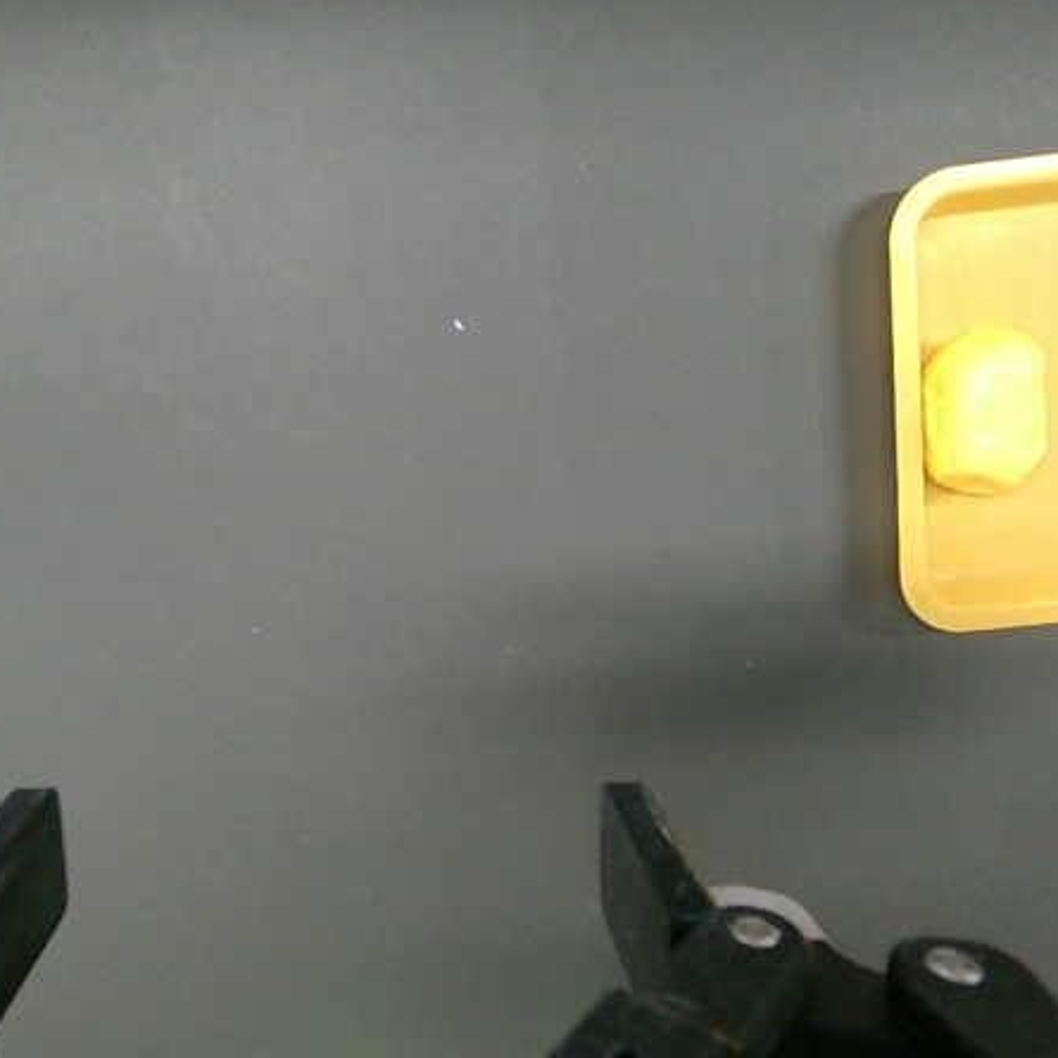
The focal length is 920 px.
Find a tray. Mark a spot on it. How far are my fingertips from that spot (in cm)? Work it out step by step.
Where the fingertips would meet: at (334, 845), depth ≈ 16.4 cm
Tray: at (1021, 243), depth ≈ 52.4 cm
Ahead = object depth - fingertip depth = 52.4 - 16.4 = 36.0 cm
Right of the fingertips ≈ 37.1 cm
Down from the fingertips ≈ -20.8 cm
Straight-line distance = sqrt(ahead^2 + right^2 + down^2) = sqrt(36.0^2 + 37.1^2 + (-20.8)^2) = 55.7 cm
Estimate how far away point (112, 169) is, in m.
0.536
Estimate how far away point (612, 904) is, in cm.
14.3
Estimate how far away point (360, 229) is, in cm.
53.7
